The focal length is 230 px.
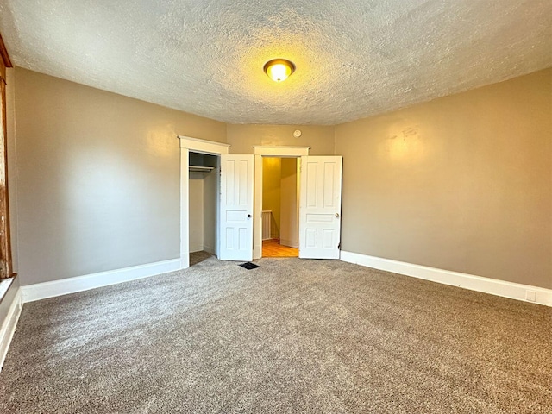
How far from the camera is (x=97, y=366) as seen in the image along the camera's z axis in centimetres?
169

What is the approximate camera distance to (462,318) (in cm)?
242

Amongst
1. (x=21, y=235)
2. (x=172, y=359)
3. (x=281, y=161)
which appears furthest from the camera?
(x=281, y=161)

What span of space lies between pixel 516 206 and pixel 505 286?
105cm

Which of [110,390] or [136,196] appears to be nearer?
[110,390]

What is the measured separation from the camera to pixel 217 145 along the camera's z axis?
443cm

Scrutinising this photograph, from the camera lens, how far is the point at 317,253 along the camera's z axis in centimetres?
471

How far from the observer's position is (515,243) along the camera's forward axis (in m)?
2.90

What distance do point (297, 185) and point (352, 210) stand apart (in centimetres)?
174

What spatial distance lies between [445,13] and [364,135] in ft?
8.48

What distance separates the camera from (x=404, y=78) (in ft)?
9.14

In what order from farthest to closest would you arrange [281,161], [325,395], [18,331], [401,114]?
[281,161] > [401,114] > [18,331] > [325,395]

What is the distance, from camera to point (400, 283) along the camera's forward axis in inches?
135

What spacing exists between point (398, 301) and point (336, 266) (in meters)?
1.51

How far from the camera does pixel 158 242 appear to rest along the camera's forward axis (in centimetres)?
374

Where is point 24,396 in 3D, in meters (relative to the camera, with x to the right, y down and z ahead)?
(-1.58, 1.19, 1.42)

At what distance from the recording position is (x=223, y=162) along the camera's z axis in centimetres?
451

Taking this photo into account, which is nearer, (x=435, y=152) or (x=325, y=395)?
(x=325, y=395)

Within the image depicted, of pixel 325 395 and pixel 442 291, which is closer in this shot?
pixel 325 395

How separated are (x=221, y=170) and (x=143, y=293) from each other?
251 centimetres

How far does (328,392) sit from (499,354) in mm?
1543

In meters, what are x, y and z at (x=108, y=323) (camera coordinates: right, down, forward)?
(-1.69, 1.17, 2.28)

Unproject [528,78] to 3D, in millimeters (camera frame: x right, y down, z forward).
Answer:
(3066, -1567, 2750)
